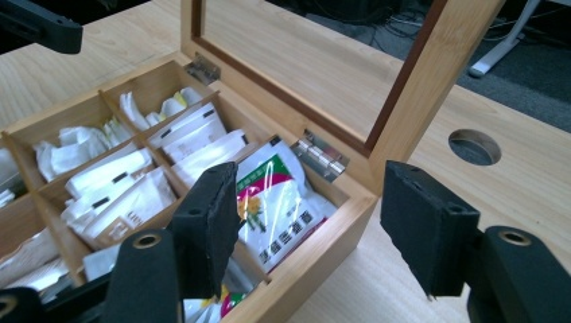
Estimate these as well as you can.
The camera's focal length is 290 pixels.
[INFO] straight-line distance the green-printed sachet seen at (279, 202) to the spot at pixel (144, 106) (metres): 0.168
[INFO] straight-line distance the spot at pixel (399, 269) to the spot at pixel (148, 174) (metres): 0.197
[INFO] straight-line distance the spot at pixel (484, 72) to the spot at pixel (310, 216) (metres): 1.630
[INFO] straight-line distance the spot at pixel (163, 179) to the spot at pixel (362, 182) (metres): 0.138
